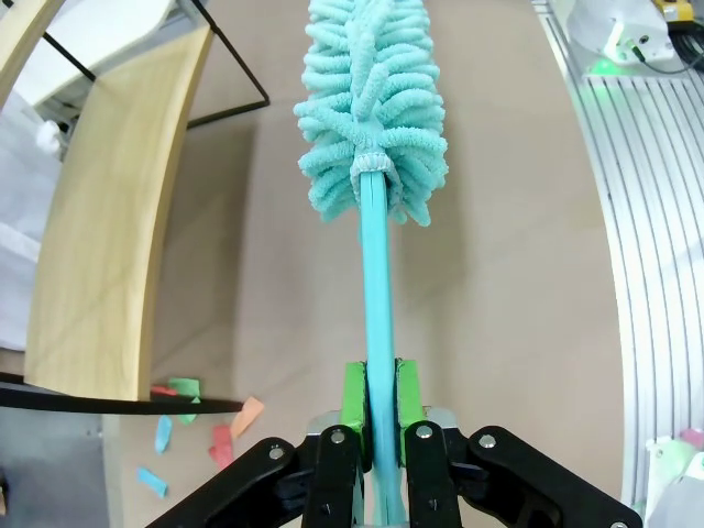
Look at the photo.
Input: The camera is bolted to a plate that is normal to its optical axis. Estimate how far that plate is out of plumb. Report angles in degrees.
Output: 67
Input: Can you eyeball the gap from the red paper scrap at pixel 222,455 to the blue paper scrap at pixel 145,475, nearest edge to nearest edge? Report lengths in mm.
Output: 87
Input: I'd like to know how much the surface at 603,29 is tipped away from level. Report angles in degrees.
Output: 76
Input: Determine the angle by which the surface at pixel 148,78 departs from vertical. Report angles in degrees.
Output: 90
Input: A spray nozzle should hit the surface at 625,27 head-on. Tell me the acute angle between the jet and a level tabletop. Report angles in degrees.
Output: 23
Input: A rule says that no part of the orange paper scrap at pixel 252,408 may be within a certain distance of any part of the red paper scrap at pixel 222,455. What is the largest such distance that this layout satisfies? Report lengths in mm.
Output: 10
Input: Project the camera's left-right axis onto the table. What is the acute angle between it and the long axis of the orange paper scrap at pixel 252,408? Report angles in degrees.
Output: 52
